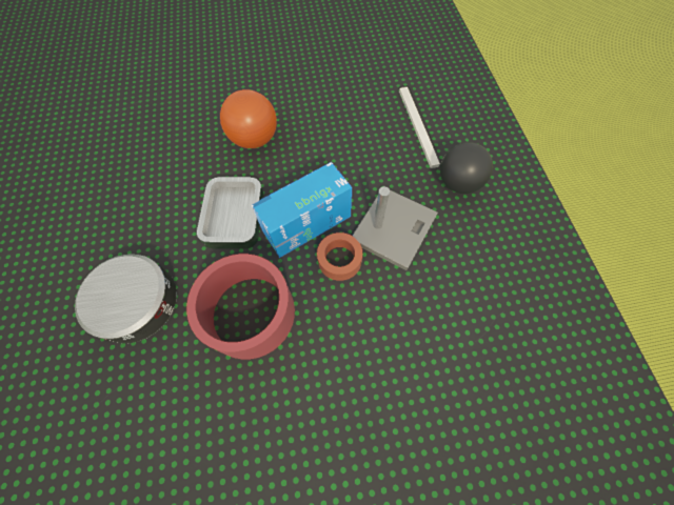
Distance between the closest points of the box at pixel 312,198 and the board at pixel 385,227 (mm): 16
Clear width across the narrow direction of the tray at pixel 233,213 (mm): 52
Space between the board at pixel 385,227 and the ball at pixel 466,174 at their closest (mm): 31
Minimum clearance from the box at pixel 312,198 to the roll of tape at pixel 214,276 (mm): 22
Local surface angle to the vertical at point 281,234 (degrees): 0
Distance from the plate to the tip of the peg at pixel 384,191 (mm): 66
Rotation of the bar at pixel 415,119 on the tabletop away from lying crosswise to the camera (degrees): 78
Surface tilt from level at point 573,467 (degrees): 0
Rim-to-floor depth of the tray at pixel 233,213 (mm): 12
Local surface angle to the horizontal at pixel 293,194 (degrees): 0
